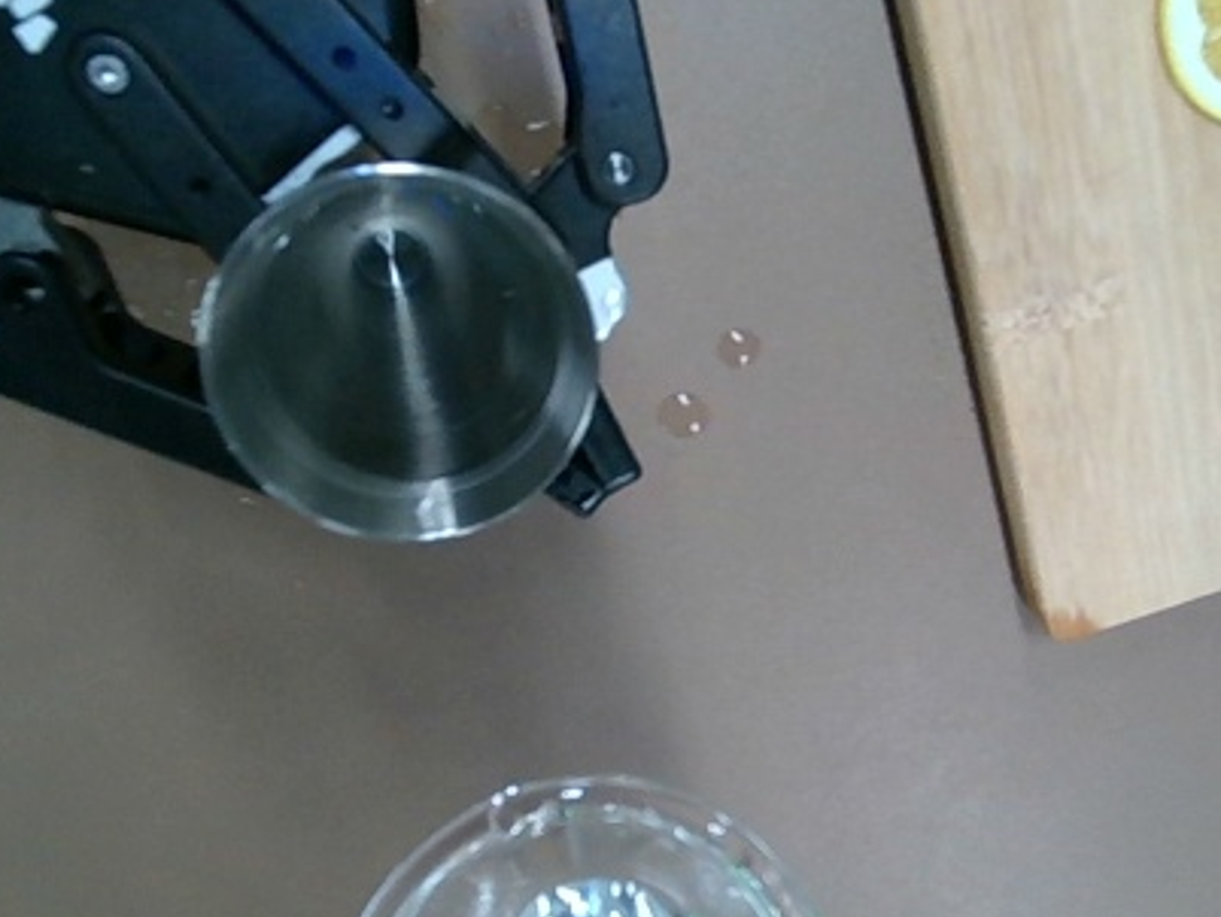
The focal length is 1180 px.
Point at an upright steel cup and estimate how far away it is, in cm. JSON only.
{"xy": [402, 347], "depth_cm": 14.4}
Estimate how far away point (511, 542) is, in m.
0.31
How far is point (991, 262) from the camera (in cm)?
28.1
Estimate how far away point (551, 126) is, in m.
0.27
